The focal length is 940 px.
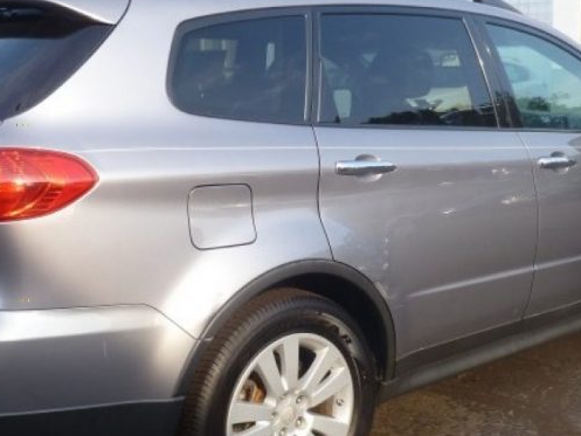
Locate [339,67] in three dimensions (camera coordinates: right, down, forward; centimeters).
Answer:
(18, -54, 342)

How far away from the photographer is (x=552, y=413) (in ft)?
13.7

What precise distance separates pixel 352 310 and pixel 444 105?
942 mm

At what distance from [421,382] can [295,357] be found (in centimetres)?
75

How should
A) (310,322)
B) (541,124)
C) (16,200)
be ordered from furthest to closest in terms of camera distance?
(541,124)
(310,322)
(16,200)

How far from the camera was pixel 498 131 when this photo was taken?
3901mm

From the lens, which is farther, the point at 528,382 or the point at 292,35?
the point at 528,382

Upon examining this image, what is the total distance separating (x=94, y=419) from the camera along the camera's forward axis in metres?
2.67

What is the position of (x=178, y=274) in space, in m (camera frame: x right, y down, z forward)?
(-0.33, 0.16, 2.72)

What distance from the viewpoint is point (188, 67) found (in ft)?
9.73

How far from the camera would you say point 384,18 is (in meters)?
3.65

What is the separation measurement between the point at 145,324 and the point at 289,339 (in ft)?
1.84

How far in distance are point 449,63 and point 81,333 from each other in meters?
1.97

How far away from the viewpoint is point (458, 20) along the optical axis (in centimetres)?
391

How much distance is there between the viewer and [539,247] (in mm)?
3978

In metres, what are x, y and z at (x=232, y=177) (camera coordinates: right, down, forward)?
(-0.18, -0.12, 2.87)

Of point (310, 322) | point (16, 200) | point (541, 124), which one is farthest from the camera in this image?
point (541, 124)

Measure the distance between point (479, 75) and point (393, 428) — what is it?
1.52 meters

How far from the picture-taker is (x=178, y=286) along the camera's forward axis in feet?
8.93

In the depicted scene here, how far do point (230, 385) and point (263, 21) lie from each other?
124 centimetres

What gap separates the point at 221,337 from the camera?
2837mm

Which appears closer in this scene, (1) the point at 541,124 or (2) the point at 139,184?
(2) the point at 139,184

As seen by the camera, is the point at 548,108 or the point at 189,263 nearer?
the point at 189,263
